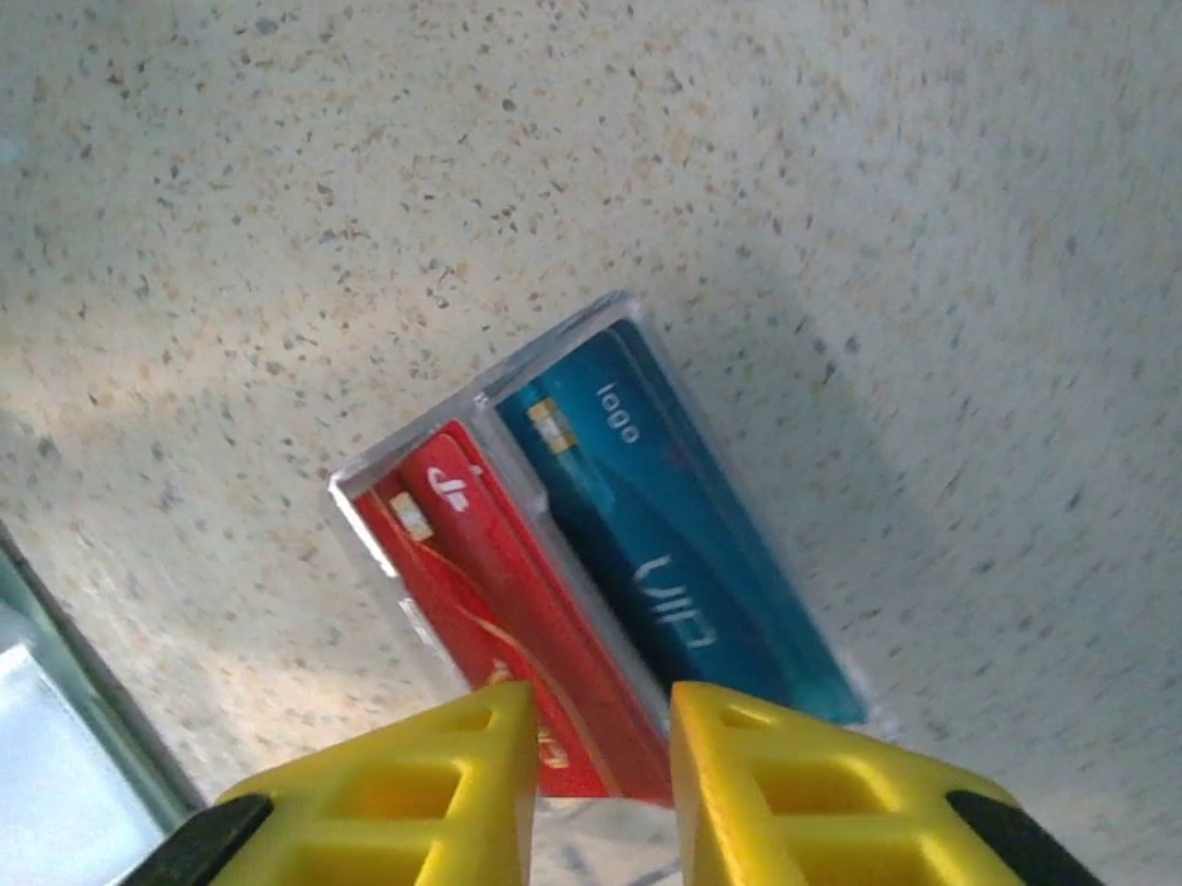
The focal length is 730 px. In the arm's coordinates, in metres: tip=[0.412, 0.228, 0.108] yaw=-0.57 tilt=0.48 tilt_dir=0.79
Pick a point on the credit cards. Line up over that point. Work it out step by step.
Credit cards: pixel (610, 554)
Spot straight below the gripper: (577, 636)
Offset right in the picture ≈ 0.006 m
Offset up in the picture ≈ 0.017 m
Picture right, in the arm's axes = (cos(yaw), sin(yaw)) = (cos(-0.57), sin(-0.57)) = (0.842, -0.540)
Picture up, in the arm's axes = (-sin(yaw), cos(yaw)) = (0.540, 0.842)
Move = offset right × picture right + offset up × picture up = 0.006 × (0.842, -0.540) + 0.017 × (0.540, 0.842) = (0.014, 0.011) m
New position = tip + move = (0.412, 0.228) + (0.014, 0.011) = (0.426, 0.239) m
Distance to move = √(0.014² + 0.011²) = 0.018 m
Lined up before the move (within 0.02 m)? 0.018 < 0.02, so yes
